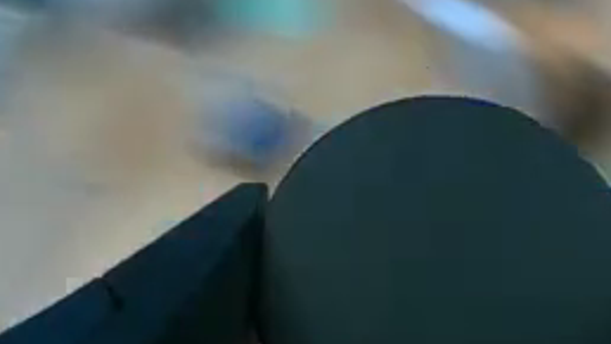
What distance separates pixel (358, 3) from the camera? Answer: About 48.7 centimetres.
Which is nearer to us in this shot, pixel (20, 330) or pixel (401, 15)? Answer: Pixel (20, 330).
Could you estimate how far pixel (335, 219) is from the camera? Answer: About 9.7 centimetres.
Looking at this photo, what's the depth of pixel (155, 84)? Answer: About 50.5 centimetres.
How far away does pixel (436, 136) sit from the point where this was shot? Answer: About 10.0 centimetres.
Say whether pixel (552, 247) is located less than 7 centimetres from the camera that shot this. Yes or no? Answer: No.
